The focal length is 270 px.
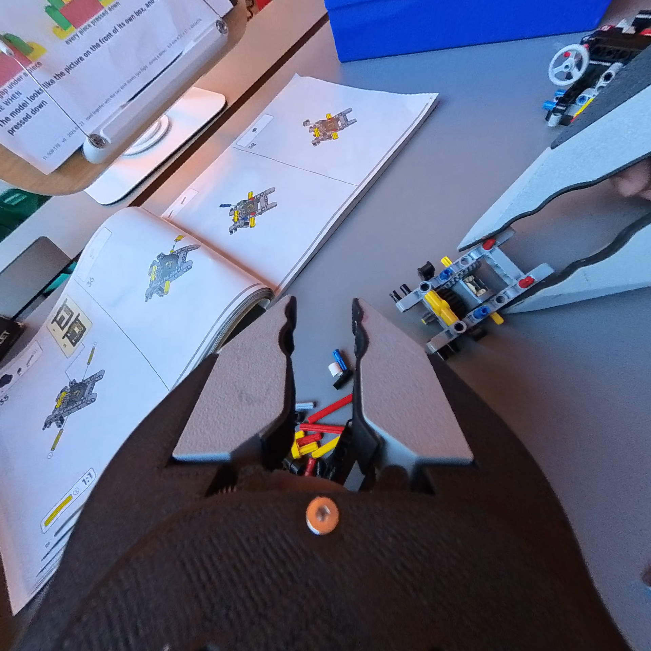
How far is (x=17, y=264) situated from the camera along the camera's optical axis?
0.343 metres

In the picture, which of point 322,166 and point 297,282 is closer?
point 297,282

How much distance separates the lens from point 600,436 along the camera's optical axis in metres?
0.142

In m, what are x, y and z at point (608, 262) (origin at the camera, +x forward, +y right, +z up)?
(0.135, 0.140, 0.031)

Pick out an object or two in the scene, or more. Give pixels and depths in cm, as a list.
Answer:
- blue box (458, 24): 28.7 cm
- white bush (338, 364): 18.6 cm
- sheet (88, 81): 25.1 cm
- open instruction booklet (218, 225): 27.4 cm
- part-built black model (591, 74): 20.1 cm

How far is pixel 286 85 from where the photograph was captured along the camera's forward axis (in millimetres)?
345

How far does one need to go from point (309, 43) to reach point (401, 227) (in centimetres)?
37.6

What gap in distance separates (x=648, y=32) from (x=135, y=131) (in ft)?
1.446

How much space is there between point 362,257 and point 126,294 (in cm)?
21.0

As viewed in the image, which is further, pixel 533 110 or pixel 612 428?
pixel 533 110

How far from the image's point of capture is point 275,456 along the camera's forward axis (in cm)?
7.3

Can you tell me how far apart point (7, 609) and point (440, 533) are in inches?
11.77

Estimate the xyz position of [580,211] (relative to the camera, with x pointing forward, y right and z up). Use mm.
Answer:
(194, 181, 81)

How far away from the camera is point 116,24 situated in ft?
0.848

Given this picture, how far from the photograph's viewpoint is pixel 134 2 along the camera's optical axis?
26.4 centimetres

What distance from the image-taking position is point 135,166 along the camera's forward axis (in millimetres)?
362

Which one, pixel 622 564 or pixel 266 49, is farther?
pixel 266 49

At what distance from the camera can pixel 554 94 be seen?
237mm
